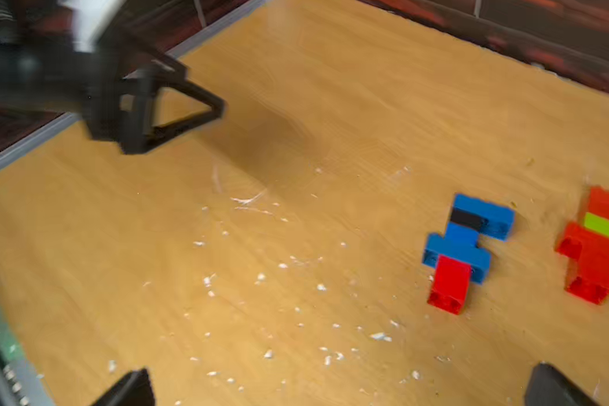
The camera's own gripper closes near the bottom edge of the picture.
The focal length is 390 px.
Operator: What's the left-right separation from the fingertips to the lime green brick at (598, 224)? Round it.
Robot: 27 centimetres to the right, approximately.
Operator: Tell me whether the jaws would still fall short of the lime green brick at (598, 224) once pushed 10 centimetres along their axis.
Robot: yes
